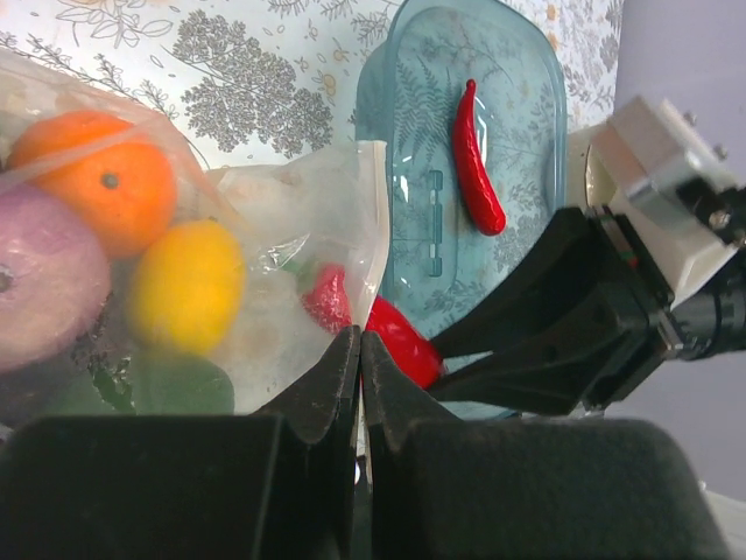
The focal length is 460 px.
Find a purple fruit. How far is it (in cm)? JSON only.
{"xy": [55, 280], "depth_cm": 18.8}
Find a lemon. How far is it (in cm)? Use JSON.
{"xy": [184, 296], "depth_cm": 24.0}
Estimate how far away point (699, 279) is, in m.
0.177
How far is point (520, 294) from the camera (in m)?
0.237
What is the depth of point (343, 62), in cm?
37.5
